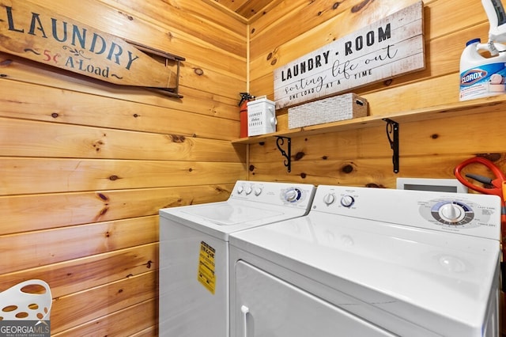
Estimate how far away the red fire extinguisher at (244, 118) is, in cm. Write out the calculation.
Edges: (247, 92), (240, 137)
Real size: about 33.2 cm
Apparent size = sqrt((247 - 240)^2 + (137 - 92)^2) = 46 px
Focal length: about 240 px
Distance from the camera = focal length * real size / apparent size = 240 * 33.2 / 46 = 173.2 cm
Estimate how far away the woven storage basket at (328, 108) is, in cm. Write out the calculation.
Edges: (287, 117), (368, 103)
Real size: about 40.5 cm
Apparent size = sqrt((368 - 287)^2 + (117 - 103)^2) = 82 px
Distance from the camera = focal length * real size / apparent size = 240 * 40.5 / 82 = 118.5 cm
